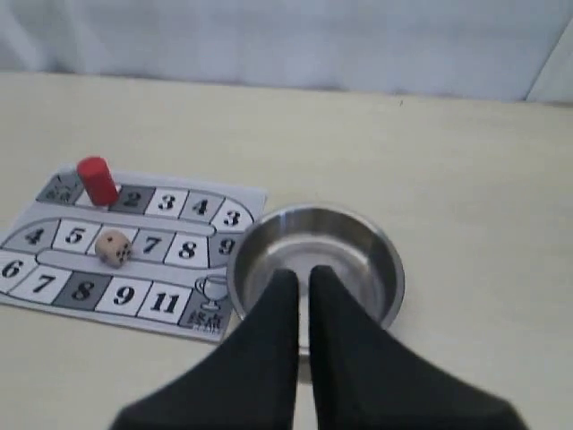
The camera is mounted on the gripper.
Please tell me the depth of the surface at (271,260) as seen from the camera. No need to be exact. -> approximately 50 cm
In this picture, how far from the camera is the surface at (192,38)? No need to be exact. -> approximately 69 cm
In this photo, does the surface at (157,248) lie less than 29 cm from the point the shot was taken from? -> no
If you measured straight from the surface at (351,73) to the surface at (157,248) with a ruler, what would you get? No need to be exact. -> approximately 41 cm
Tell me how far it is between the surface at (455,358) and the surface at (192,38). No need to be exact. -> approximately 57 cm
